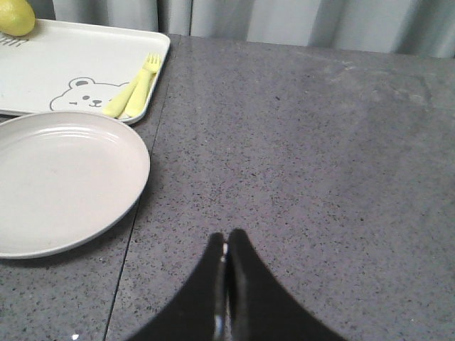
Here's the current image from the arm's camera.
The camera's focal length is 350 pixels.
left/right shift for the off-white plate at (75, 168) = left 17.2 centimeters
measured depth of the off-white plate at (75, 168) = 39.2 centimeters
